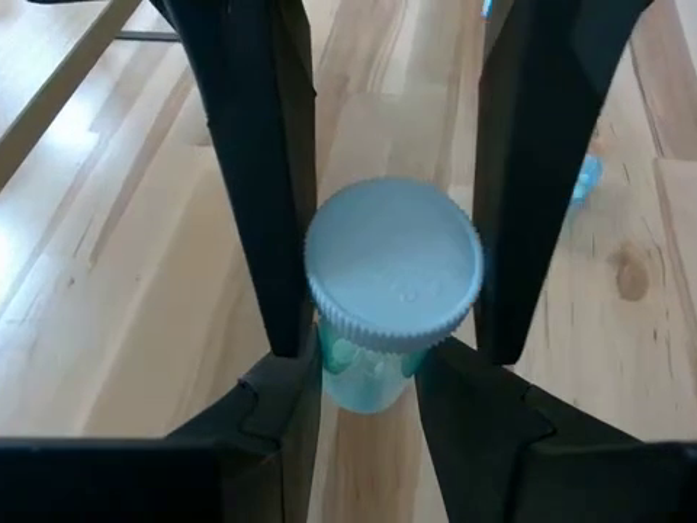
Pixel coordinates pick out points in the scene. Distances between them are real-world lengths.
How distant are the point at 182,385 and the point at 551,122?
9.52 inches

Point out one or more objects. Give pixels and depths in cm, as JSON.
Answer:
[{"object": "teal medicine bottle", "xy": [365, 369], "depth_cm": 9.1}, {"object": "white cap", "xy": [394, 262], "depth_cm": 6.8}]

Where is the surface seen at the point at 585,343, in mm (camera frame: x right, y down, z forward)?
(128, 44, 258)

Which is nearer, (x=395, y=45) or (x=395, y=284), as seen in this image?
(x=395, y=284)

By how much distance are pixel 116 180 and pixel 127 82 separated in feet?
0.398

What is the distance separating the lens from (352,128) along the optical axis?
359mm

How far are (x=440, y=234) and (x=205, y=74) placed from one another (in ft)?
0.132

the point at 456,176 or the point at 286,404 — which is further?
the point at 456,176

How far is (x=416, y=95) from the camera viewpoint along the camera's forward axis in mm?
375

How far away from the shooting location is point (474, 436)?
0.073 metres

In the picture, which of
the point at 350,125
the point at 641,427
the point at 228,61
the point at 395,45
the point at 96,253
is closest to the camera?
the point at 228,61

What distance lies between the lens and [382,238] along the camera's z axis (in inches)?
2.77

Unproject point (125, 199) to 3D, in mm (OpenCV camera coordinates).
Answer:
(-161, -45, 333)

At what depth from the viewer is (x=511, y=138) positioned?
6.7cm

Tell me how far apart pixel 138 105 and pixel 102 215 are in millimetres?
119

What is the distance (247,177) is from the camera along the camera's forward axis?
6.9 centimetres

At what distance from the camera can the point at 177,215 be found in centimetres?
32.2

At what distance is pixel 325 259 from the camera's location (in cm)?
6.9
